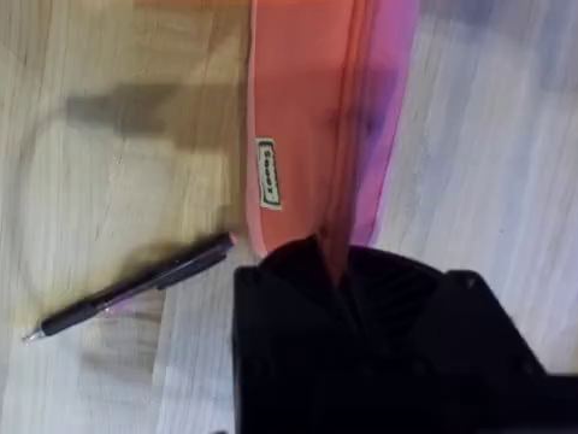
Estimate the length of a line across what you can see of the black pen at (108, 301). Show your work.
Real span ~ 14.7 cm
Edges: (25, 342), (234, 240)
Apparent span = sqrt((234 - 25)**2 + (342 - 240)**2) = 233 px
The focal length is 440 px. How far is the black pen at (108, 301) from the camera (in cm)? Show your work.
Depth = focal length * real span / apparent span = 440 * 14.7 / 233 = 27.8 cm
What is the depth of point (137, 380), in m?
0.283
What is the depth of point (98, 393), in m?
0.284
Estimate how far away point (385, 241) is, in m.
0.276
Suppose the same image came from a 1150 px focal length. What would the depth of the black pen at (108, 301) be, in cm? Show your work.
Depth = focal length * real span / apparent span = 1150 * 14.7 / 233 = 72.6 cm
